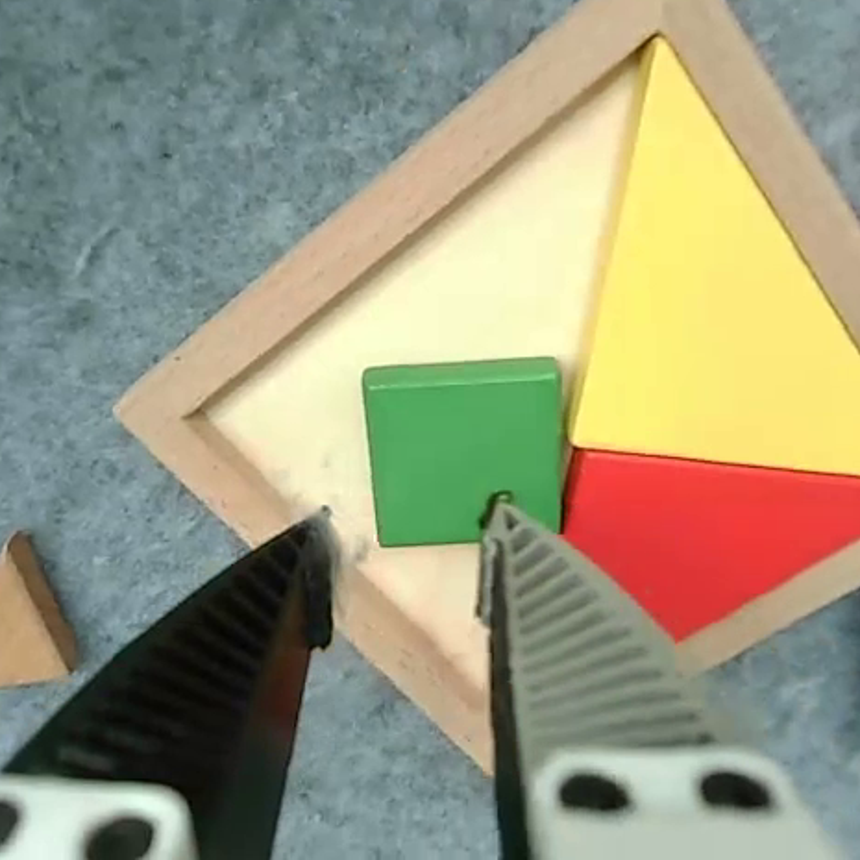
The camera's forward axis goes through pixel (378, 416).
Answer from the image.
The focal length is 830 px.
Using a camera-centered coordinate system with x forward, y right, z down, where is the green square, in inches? (5.9, 0.6, 0.1)
